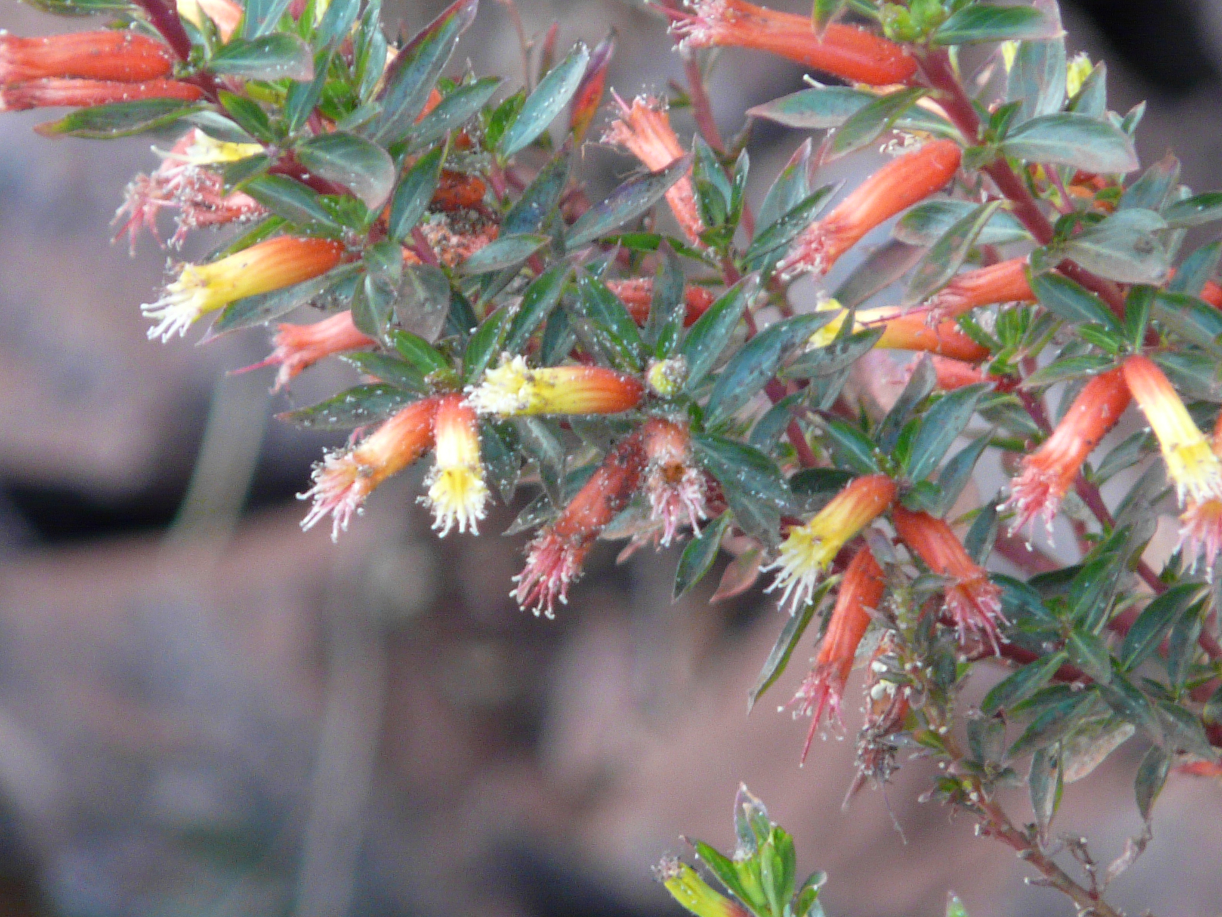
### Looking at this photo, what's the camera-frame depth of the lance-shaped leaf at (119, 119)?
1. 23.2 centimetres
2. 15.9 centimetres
2. 15.9 centimetres

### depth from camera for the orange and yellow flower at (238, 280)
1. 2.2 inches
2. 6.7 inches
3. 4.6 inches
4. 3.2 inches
2. 6.7 inches

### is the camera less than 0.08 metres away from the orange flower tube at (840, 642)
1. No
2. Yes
1. No

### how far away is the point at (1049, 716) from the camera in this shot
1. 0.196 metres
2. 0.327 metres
1. 0.196 metres

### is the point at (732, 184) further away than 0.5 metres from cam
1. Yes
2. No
2. No

